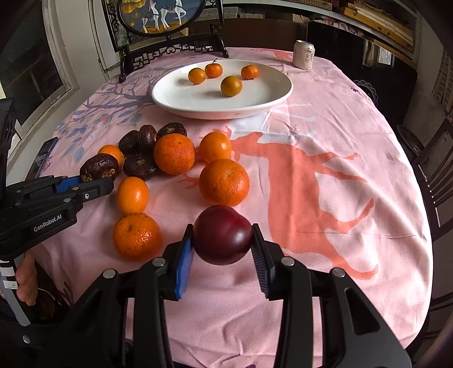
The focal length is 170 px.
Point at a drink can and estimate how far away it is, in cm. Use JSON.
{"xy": [303, 54], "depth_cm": 35.8}
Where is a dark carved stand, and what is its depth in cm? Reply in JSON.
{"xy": [170, 51], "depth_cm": 47.0}
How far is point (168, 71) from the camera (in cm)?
40.6
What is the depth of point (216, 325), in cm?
9.6
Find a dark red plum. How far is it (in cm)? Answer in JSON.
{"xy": [222, 235], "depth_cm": 9.8}
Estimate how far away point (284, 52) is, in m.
0.519
